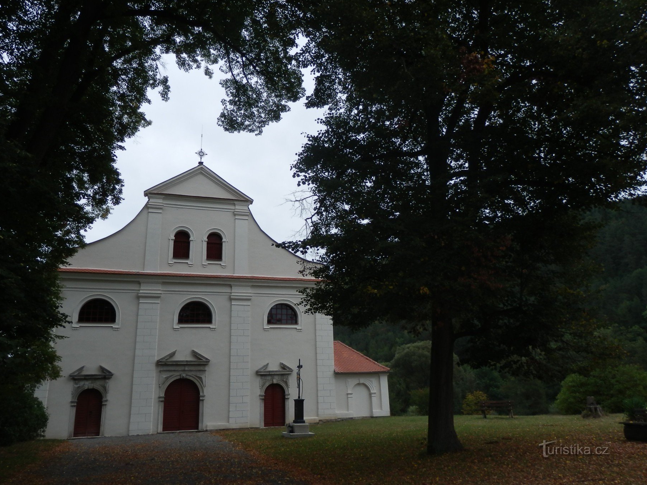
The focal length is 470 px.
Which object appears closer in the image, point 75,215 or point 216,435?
point 75,215

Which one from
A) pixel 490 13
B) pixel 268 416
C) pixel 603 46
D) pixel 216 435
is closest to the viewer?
pixel 603 46

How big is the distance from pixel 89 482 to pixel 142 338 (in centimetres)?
1208

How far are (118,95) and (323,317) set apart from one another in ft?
46.8

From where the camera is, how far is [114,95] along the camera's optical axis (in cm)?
1303

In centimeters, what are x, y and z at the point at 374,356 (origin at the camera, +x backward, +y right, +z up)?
(-6654, 709, -1607)

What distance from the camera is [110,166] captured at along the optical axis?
12.2 meters

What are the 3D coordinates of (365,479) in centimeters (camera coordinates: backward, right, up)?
(-856, 76, -430)

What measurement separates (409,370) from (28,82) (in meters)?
44.5

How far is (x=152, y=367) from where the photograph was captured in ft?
67.6

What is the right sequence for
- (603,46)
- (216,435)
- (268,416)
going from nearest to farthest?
(603,46), (216,435), (268,416)

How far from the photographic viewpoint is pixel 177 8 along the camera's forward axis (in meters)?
11.6

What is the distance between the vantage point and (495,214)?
31.4 feet

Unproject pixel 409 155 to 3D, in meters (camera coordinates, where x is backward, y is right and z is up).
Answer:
(-11.26, 2.04, 2.06)

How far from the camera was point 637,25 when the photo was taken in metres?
8.23

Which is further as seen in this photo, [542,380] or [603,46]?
[542,380]

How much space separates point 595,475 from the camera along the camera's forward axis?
7474mm

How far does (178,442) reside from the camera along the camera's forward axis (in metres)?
16.0

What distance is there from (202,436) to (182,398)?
3.40 m

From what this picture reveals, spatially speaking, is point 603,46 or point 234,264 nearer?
point 603,46

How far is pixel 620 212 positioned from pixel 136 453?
44.6 feet

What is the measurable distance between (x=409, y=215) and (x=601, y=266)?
4961mm

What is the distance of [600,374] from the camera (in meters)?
19.8
